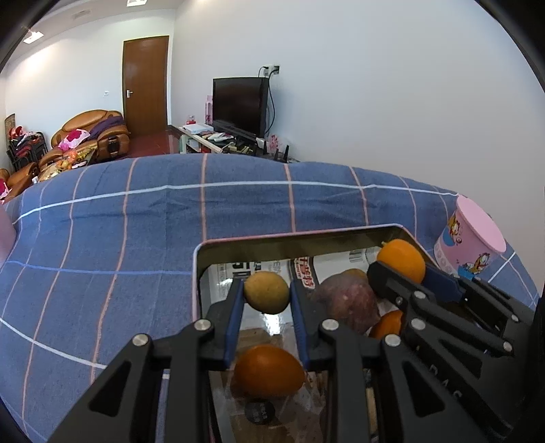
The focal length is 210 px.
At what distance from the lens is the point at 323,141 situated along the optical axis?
1.119m

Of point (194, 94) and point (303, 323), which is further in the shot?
point (194, 94)

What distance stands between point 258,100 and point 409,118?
96.0 centimetres

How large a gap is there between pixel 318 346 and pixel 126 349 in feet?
0.244

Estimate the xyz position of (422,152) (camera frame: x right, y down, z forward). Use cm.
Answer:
(70.0, -36.0, 68.8)

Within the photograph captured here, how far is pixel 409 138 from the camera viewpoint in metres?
0.715

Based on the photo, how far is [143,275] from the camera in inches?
6.36

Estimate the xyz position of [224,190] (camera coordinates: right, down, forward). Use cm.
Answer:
(-4.2, -4.3, 20.3)

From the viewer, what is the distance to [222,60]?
153.1 cm

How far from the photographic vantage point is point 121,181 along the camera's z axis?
189 millimetres

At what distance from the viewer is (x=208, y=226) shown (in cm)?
19.8

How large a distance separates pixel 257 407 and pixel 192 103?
312.3 cm

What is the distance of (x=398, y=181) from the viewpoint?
242mm

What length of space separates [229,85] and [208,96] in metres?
0.569

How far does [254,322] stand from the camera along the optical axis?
0.145m

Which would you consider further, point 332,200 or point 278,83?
point 278,83

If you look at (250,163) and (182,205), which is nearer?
(182,205)
